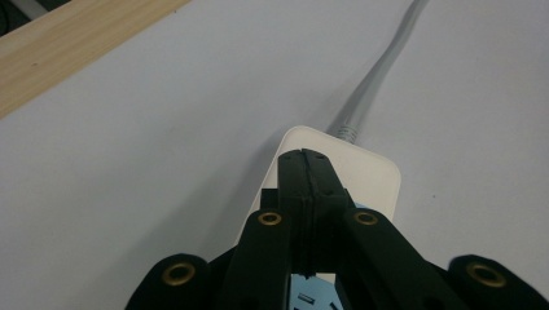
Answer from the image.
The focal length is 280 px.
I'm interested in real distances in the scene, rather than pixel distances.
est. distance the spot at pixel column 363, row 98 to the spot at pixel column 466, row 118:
0.081 metres
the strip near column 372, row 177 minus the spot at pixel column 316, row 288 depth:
0.025 metres
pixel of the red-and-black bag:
not in the image
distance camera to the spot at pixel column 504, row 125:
0.212 metres
